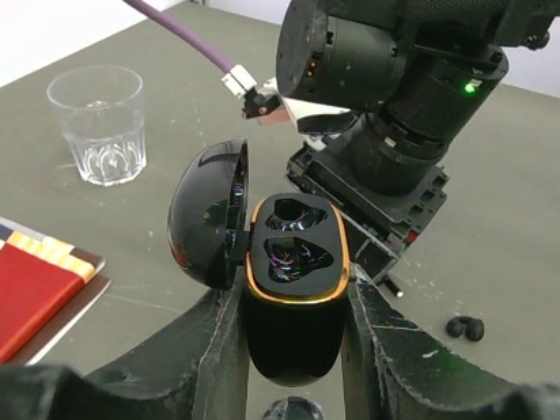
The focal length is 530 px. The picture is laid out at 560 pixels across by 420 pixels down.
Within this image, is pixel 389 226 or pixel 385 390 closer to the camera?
pixel 385 390

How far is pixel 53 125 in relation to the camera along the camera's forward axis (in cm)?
59.7

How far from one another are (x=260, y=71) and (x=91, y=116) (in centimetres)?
30.6

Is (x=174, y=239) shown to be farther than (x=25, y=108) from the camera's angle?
No

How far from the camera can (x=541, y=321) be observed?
405 millimetres

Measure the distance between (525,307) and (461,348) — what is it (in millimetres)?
74

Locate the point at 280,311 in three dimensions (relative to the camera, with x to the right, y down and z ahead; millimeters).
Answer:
(0, 21, 109)

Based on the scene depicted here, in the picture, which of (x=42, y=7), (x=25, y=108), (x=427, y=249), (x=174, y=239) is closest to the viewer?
(x=174, y=239)

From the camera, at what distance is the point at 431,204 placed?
0.365 metres

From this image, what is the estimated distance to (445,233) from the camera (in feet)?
1.572

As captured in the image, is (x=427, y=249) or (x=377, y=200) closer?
(x=377, y=200)

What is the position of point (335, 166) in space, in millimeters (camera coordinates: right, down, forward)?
(36, -29, 350)

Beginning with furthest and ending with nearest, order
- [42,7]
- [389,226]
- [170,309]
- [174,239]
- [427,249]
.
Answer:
[42,7]
[427,249]
[170,309]
[389,226]
[174,239]

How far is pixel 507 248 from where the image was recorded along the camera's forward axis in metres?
0.467

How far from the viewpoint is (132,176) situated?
52.5 cm

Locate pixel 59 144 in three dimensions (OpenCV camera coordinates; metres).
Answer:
(-0.235, -0.070, 0.569)

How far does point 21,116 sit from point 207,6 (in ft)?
1.566

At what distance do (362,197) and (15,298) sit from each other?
26.7 cm

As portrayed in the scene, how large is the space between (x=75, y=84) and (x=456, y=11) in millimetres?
376

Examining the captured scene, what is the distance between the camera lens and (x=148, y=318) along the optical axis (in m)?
0.398

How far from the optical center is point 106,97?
519 mm

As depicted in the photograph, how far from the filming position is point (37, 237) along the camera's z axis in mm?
452

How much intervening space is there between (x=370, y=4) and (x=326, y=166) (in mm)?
120
